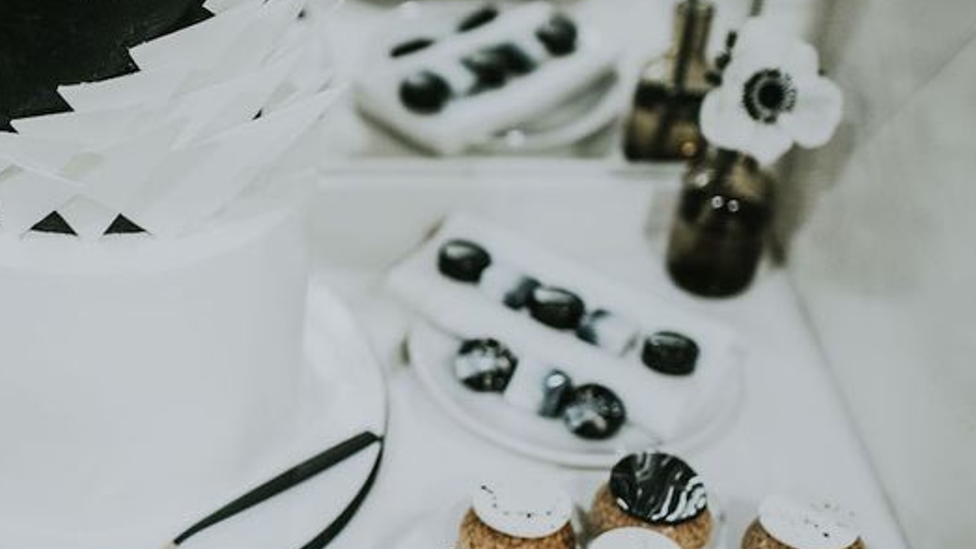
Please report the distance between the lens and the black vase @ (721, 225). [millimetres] around 1585 mm
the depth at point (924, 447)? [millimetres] around 1430 mm
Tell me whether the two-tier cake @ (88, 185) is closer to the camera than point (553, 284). yep
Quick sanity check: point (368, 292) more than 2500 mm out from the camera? nope
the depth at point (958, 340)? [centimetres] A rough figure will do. around 139 cm
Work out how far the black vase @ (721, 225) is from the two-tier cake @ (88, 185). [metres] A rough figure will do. around 0.47 m
